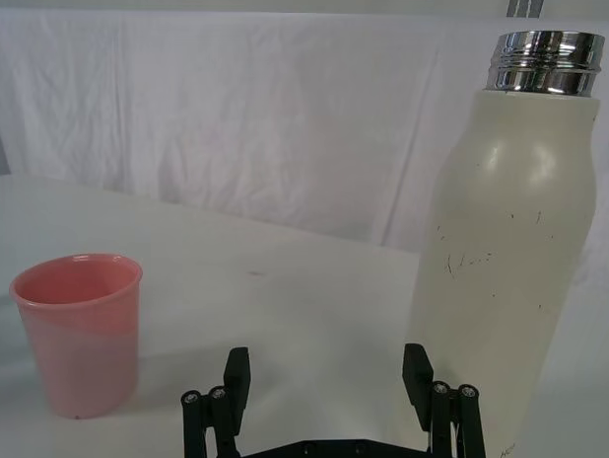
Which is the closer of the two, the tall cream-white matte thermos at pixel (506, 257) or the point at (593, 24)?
the tall cream-white matte thermos at pixel (506, 257)
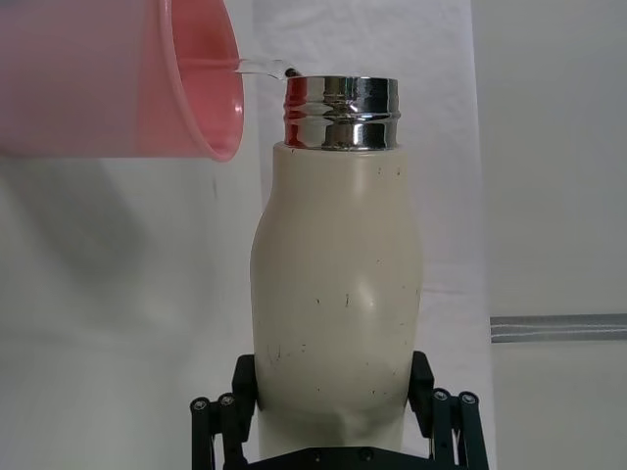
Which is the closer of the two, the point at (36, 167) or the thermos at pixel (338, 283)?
the thermos at pixel (338, 283)
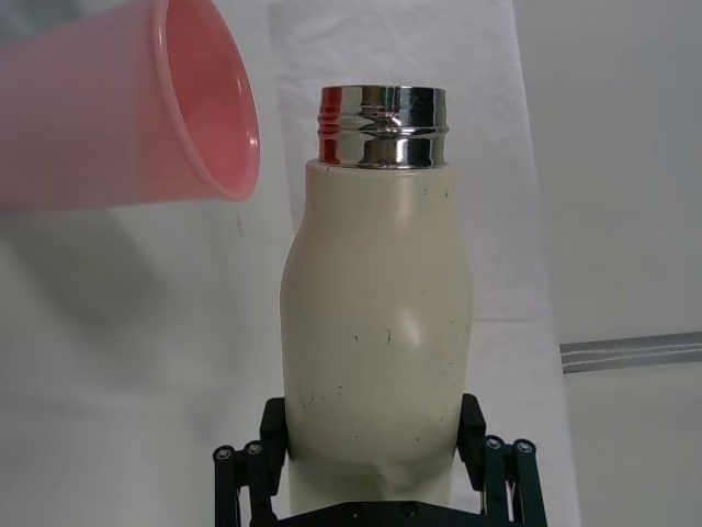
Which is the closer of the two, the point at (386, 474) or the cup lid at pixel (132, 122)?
the cup lid at pixel (132, 122)
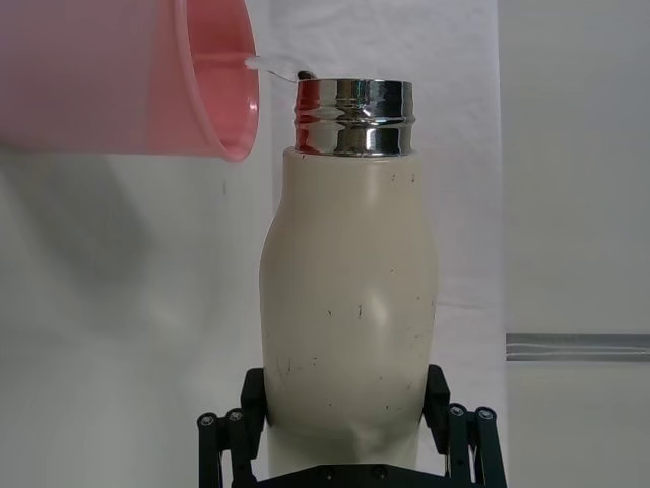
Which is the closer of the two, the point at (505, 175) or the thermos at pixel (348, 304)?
the thermos at pixel (348, 304)
